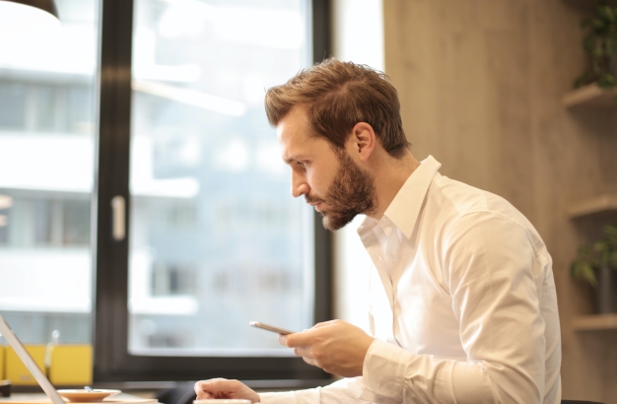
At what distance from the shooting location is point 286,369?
311 centimetres

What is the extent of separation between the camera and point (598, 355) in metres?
2.99

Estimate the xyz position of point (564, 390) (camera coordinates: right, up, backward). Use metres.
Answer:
(0.95, -0.70, -2.89)

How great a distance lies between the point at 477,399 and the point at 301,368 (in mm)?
1912

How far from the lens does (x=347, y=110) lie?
1738 mm

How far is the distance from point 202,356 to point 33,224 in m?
0.81

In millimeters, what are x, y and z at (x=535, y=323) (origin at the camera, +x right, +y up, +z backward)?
(389, -208, -1327)

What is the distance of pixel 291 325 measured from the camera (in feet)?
10.4

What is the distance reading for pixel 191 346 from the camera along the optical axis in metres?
3.04

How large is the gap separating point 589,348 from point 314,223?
1.18m

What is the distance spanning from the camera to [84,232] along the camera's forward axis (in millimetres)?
2989

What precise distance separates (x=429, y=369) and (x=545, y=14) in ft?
7.39

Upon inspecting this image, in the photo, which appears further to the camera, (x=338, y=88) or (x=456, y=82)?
(x=456, y=82)

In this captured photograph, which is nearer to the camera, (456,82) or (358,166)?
(358,166)

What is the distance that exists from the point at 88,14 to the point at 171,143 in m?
0.61

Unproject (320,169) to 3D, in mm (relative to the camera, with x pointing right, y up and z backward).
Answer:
(28, 72, -1757)

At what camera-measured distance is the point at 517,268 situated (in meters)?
1.35

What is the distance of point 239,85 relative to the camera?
3.26 meters

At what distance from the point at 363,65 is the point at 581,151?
1577 millimetres

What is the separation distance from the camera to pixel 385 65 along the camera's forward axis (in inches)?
114
